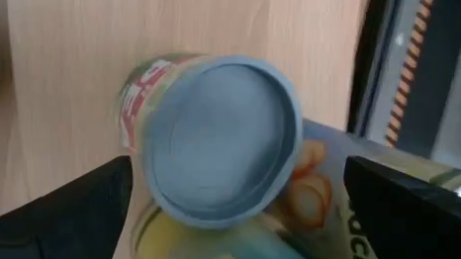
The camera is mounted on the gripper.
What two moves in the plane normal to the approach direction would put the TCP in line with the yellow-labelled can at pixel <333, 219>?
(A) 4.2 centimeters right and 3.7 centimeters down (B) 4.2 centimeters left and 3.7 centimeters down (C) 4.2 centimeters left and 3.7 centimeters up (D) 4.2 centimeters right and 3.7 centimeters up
(A) 4.2 centimeters right and 3.7 centimeters down
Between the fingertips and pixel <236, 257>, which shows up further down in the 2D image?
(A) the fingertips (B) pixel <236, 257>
(B) pixel <236, 257>
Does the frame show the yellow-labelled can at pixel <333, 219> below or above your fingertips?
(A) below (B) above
(A) below
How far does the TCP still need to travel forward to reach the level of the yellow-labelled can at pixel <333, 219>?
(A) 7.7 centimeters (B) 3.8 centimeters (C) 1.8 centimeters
(C) 1.8 centimeters
